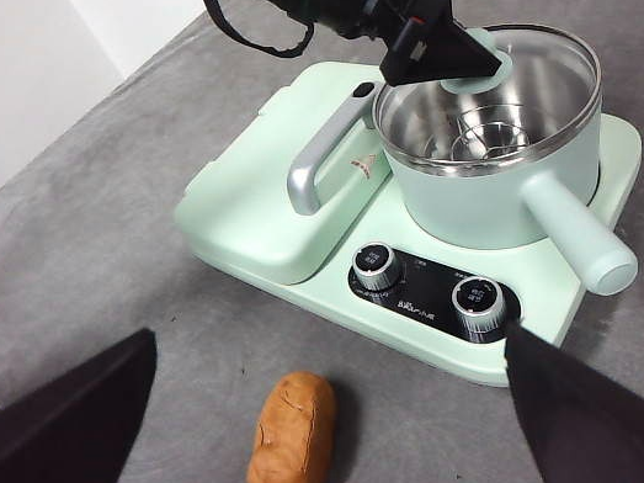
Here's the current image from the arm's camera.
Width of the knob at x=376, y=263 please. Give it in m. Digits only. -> 0.033
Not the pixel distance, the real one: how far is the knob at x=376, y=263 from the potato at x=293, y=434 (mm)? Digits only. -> 132
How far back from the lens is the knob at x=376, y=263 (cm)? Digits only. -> 41.4
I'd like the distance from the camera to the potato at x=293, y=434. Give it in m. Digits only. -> 0.377
